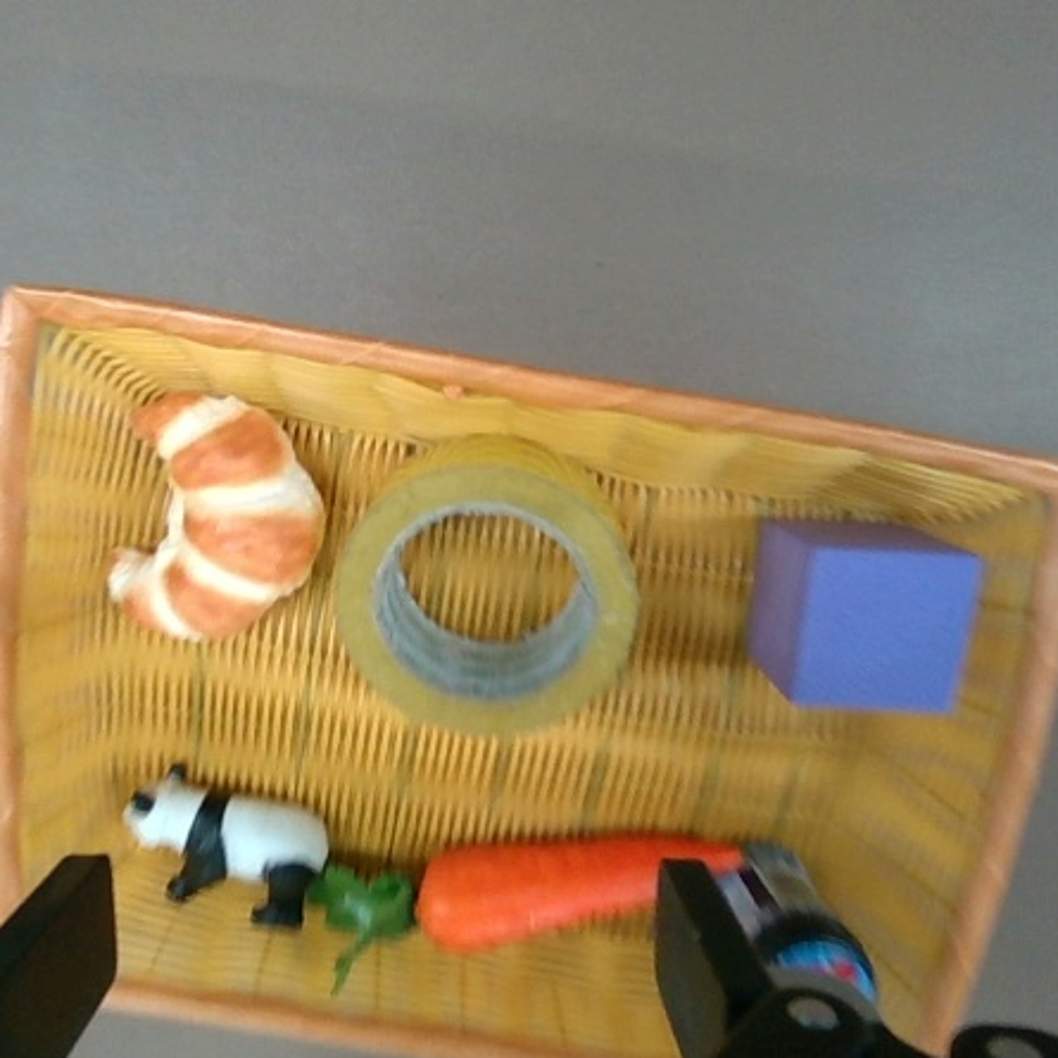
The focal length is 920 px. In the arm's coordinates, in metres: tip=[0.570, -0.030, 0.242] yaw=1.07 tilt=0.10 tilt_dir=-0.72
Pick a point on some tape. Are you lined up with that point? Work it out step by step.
Tape: at (448, 678)
Where the gripper would land: (431, 602)
Gap right in the picture: about 0.008 m
Gap up in the picture: about -0.022 m
Picture right, in the arm's axes = (cos(yaw), sin(yaw)) = (cos(1.07), sin(1.07)) = (0.480, 0.877)
Picture up, in the arm's axes = (-sin(yaw), cos(yaw)) = (-0.877, 0.480)
Move = gap right * picture right + gap up * picture up = 0.008 * (0.480, 0.877) + (-0.022) * (-0.877, 0.480) = (0.023, -0.004) m
Goal = tip + move = (0.570, -0.030) + (0.023, -0.004) = (0.593, -0.034) m
Distance to move = sqrt(0.023^2 + (-0.004)^2) = 0.023 m
Lined up (within 0.02 m)? 0.023 >= 0.02, so no
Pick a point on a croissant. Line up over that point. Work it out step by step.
Croissant: at (241, 540)
Where the gripper would land: (431, 602)
Gap right in the picture: about -0.069 m
Gap up in the picture: about 0.036 m
Picture right, in the arm's axes = (cos(yaw), sin(yaw)) = (cos(1.07), sin(1.07)) = (0.480, 0.877)
Picture up, in the arm's axes = (-sin(yaw), cos(yaw)) = (-0.877, 0.480)
Move = gap right * picture right + gap up * picture up = -0.069 * (0.480, 0.877) + 0.036 * (-0.877, 0.480) = (-0.065, -0.043) m
Goal = tip + move = (0.570, -0.030) + (-0.065, -0.043) = (0.505, -0.073) m
Distance to move = sqrt((-0.065)^2 + (-0.043)^2) = 0.078 m
Lined up before the move (within 0.02 m)? 0.078 >= 0.02, so no
